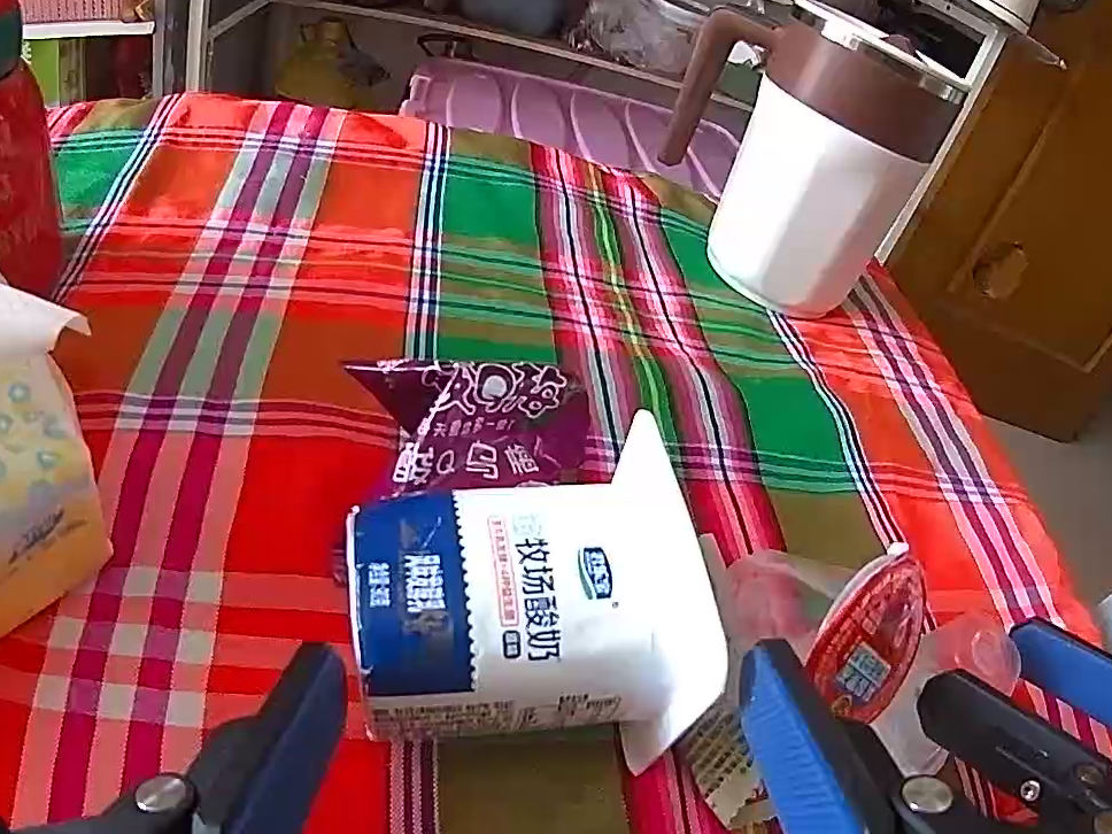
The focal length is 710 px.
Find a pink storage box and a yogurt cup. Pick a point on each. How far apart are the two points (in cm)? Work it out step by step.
Pink storage box: pixel (592, 124), depth: about 90.4 cm
Yogurt cup: pixel (540, 607), depth: about 11.8 cm
Difference across the image: about 50.5 cm
Depth difference = 90.4 - 11.8 = 78.6 cm
Total distance = sqrt(difference across the image^2 + depth difference^2) = sqrt(50.5^2 + 78.6^2) = 93.4 cm
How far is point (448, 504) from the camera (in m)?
0.130
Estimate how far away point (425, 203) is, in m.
0.284
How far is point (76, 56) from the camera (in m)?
0.713
